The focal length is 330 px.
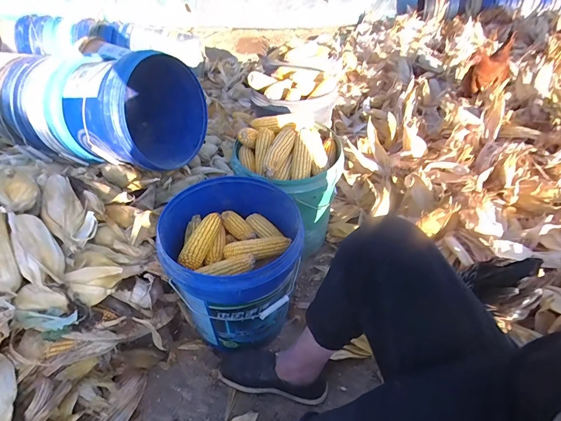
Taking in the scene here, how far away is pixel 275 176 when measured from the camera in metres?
0.852

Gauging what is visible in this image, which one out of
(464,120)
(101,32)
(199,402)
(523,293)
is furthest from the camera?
(101,32)

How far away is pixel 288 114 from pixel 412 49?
5.110 feet

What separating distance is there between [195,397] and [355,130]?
4.268 feet

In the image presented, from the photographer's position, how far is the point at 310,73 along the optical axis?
119.5 cm

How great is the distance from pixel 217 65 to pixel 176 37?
314 millimetres

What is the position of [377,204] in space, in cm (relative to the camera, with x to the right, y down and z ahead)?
(33.7, -2.1, 114.5)

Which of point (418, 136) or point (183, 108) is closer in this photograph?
point (183, 108)

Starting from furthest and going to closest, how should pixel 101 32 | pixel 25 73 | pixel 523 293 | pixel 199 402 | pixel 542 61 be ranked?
1. pixel 101 32
2. pixel 542 61
3. pixel 25 73
4. pixel 199 402
5. pixel 523 293

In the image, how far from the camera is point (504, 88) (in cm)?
138.7

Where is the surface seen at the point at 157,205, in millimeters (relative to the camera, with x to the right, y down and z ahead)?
(-379, -16, 1020)

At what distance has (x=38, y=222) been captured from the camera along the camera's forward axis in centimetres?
65.3

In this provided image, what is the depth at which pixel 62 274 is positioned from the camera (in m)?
0.606

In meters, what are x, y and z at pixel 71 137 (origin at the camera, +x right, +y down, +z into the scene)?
(-0.606, -0.212, 0.960)

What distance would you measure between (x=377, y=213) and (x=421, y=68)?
1361 mm

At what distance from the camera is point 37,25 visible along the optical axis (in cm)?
205.2

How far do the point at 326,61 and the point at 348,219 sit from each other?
0.854m

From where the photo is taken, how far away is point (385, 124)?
1.401 meters

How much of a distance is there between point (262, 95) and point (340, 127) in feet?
2.202

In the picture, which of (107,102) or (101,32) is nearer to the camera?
(107,102)

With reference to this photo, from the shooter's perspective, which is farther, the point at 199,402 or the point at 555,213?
the point at 555,213

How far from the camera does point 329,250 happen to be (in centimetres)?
105.2

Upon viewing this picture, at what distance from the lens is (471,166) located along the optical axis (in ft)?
3.827
